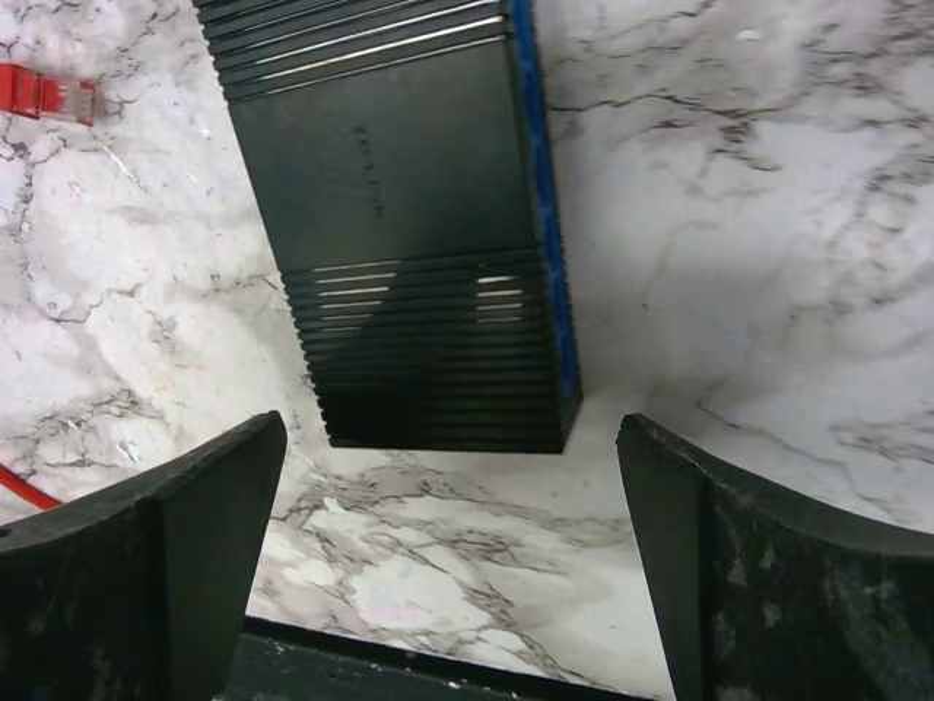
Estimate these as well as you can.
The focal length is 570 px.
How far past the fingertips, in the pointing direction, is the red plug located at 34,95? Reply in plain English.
Along where the gripper points, the separation between its tips and the red plug located at 34,95 is 8.0cm.
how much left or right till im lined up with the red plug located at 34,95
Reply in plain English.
Taken left-right from the claw, the red plug located at 34,95 is located 11.8cm left.
